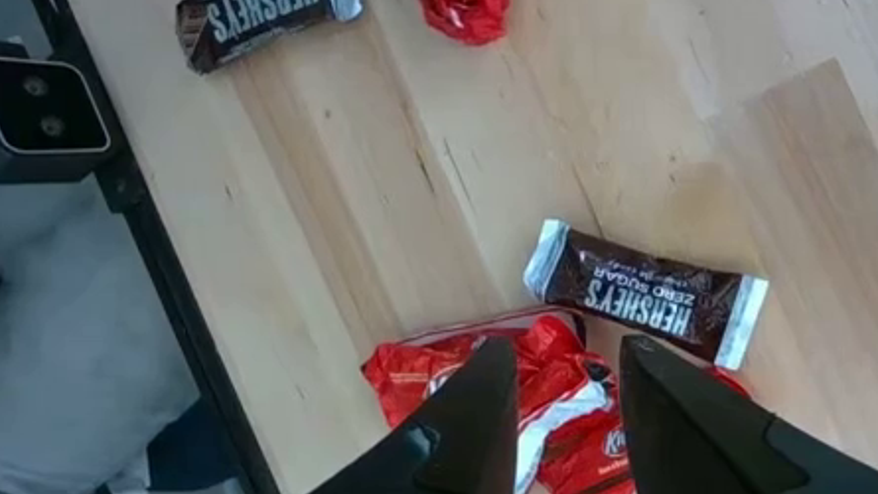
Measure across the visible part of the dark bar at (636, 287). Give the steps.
Physical size ~ 7.6 cm
Opposite edges: (532, 252), (755, 327)
Size in the image = sqrt((755 - 532)**2 + (327 - 252)**2) = 235 px
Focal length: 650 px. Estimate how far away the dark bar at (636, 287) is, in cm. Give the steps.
Distance from the camera = focal length * physical size / size in the image = 650 * 7.6 / 235 = 21.0 cm
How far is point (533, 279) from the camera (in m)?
0.220
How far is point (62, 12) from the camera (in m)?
0.295
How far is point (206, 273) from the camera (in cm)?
29.0
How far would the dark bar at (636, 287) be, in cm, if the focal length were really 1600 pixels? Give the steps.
Distance from the camera = focal length * physical size / size in the image = 1600 * 7.6 / 235 = 51.7 cm
